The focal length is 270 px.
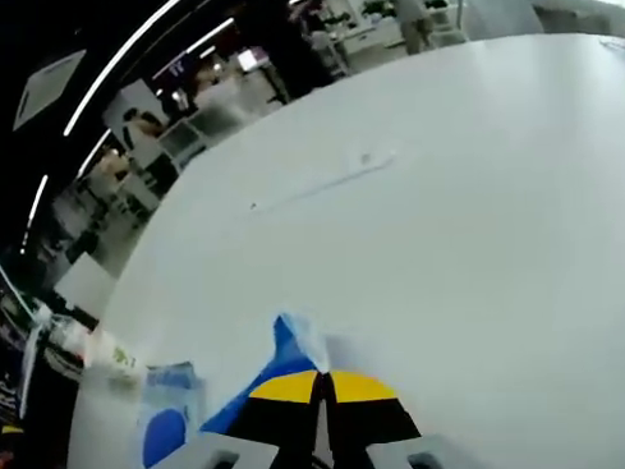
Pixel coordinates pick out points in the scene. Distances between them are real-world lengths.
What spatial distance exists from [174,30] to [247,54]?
1962mm

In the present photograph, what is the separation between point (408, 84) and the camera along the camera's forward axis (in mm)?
538

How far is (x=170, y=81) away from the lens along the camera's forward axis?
275.7 centimetres

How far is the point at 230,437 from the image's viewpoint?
5.6 cm

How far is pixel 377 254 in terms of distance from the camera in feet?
0.87

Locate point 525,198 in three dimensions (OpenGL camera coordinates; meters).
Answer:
(0.217, 0.038, -0.211)

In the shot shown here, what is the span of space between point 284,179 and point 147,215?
13.292ft

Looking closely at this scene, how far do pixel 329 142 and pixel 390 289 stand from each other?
0.35 meters

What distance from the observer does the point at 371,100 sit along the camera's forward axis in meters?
0.56

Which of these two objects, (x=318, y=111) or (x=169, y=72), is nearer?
(x=318, y=111)

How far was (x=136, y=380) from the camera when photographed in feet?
1.01

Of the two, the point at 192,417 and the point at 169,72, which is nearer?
the point at 192,417

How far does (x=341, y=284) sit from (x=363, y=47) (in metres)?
2.97

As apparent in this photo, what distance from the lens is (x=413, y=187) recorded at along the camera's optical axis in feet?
1.00

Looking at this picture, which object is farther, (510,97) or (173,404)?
(510,97)

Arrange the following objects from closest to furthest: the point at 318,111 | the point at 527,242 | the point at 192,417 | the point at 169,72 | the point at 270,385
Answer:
the point at 270,385 < the point at 527,242 < the point at 192,417 < the point at 318,111 < the point at 169,72

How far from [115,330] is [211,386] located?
1.231 ft

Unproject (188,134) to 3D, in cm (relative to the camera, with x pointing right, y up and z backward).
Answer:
(-122.1, 98.9, -234.1)

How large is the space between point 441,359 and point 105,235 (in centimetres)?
522.5

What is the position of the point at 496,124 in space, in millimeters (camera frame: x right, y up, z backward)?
(267, 163, -304)

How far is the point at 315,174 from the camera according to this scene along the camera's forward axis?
0.44 meters

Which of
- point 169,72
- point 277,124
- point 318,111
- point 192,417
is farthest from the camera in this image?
point 169,72

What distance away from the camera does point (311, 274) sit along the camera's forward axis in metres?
0.29
